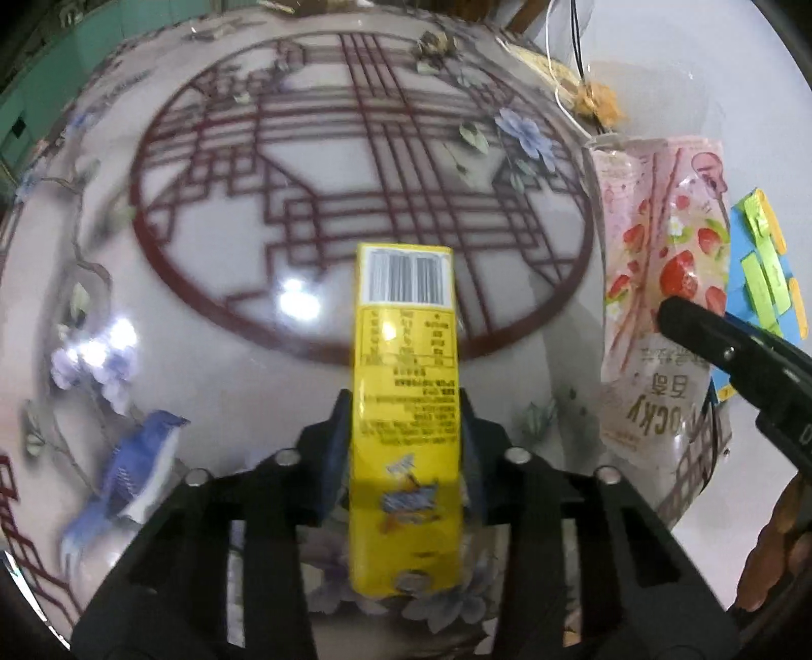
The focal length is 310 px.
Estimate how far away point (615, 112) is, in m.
0.316
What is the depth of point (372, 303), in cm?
10.5
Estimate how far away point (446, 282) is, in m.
0.113
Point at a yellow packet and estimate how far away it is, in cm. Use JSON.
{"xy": [404, 482], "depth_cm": 8.9}
